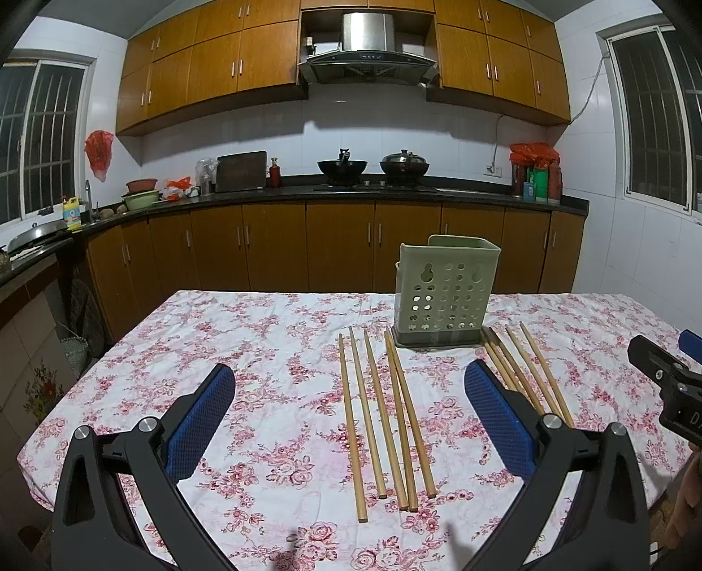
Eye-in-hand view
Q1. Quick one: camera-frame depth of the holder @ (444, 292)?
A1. Maybe 34 centimeters.

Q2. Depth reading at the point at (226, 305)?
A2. Roughly 49 centimeters from the viewpoint.

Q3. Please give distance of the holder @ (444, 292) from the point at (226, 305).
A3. Roughly 39 centimeters.

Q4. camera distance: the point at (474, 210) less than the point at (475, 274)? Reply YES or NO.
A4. NO

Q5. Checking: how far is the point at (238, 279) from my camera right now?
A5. I'd say 165 centimeters.

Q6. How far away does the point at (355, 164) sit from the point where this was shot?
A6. Somewhere near 155 centimeters.

